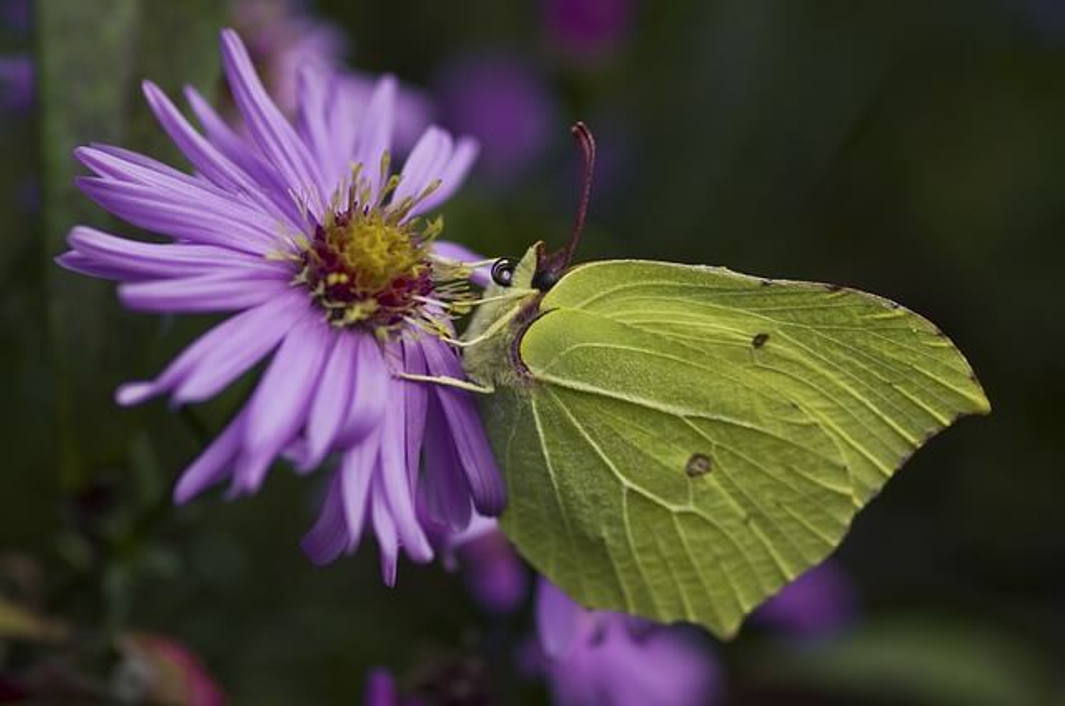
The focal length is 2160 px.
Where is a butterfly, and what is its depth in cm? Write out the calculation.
Location: (698, 423)
Edge pixels: (483, 413), (982, 413)
Size in pixels = 982 - 483 = 499 px
Actual size ≈ 3.2 cm
Distance from the camera = focal length · actual size / size in pixels = 2160 · 3.2 / 499 = 13.9 cm
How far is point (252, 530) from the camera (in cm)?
17.9
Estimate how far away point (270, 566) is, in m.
0.184
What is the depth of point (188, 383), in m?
0.117
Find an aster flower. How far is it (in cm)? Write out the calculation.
Location: (303, 300)
Edge pixels: (193, 90), (428, 560)
Size in pixels = √((428 - 193)² + (560 - 90)²) = 525 px
Actual size ≈ 3.2 cm
Distance from the camera = focal length · actual size / size in pixels = 2160 · 3.2 / 525 = 13.2 cm
